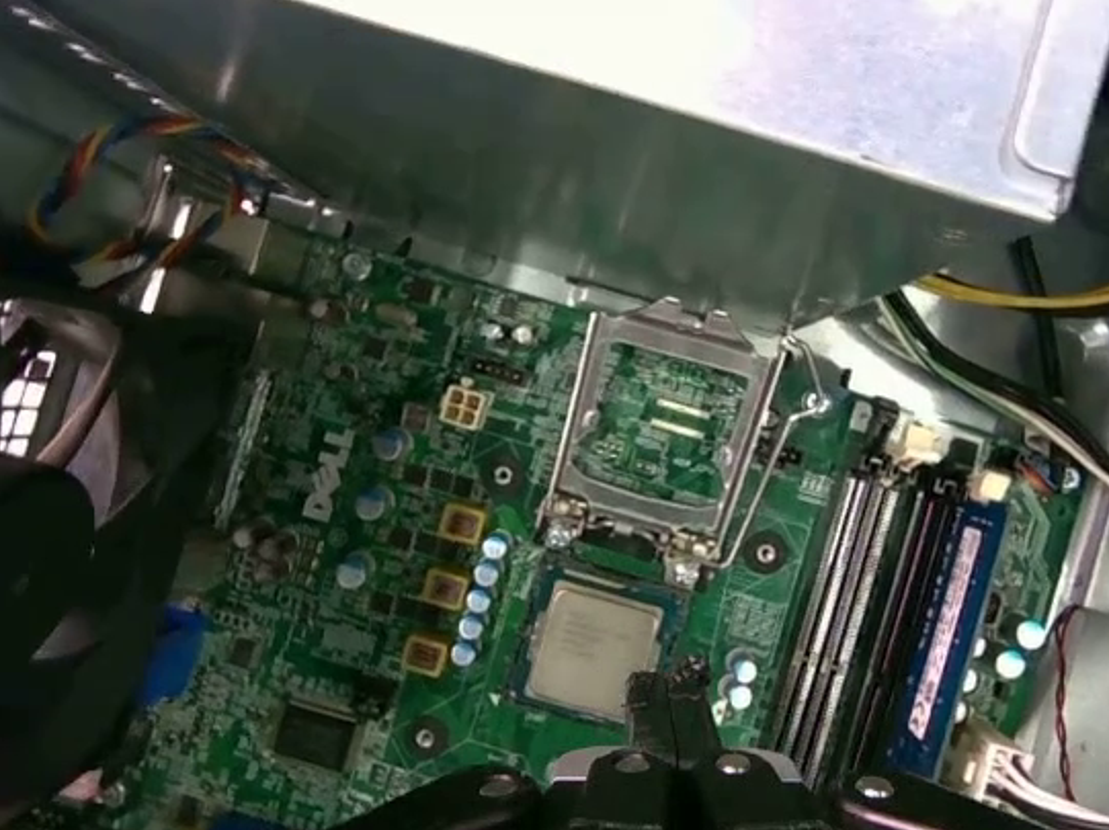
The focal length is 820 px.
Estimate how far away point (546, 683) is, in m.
0.22
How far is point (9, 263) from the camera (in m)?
0.14
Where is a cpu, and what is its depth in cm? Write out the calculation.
Position in the image: (589, 648)
Edges: (531, 633), (654, 667)
Size in pixels = √((654 − 531)² + (667 − 633)²) = 128 px
Real size ≈ 3.4 cm
Distance from the camera = focal length × real size ÷ size in pixels = 820 × 3.4 ÷ 128 = 21.8 cm
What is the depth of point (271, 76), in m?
0.12
